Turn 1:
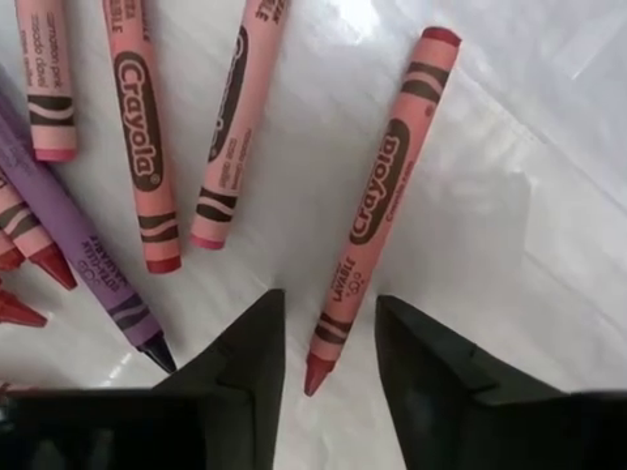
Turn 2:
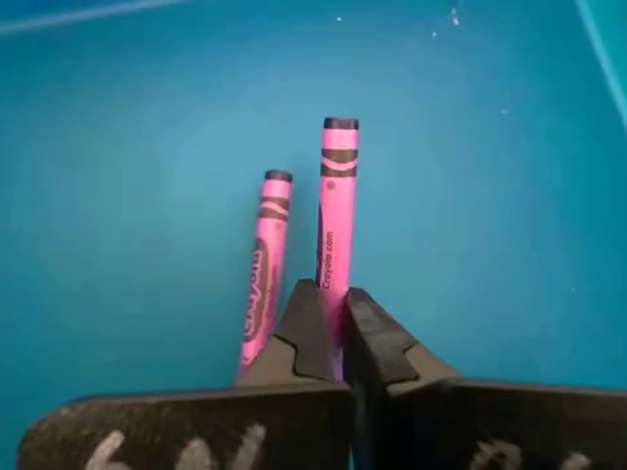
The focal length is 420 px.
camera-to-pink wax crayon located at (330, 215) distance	10.3 cm.
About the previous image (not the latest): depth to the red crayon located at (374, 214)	9.7 cm.
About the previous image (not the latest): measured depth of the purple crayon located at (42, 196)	9.3 cm.
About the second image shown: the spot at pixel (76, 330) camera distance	12.5 cm.
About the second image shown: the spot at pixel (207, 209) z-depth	13.8 cm.
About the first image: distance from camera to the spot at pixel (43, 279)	10.3 cm.
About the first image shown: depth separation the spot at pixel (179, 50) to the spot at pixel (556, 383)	2.4 cm.
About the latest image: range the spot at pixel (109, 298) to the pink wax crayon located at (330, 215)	7.6 cm.
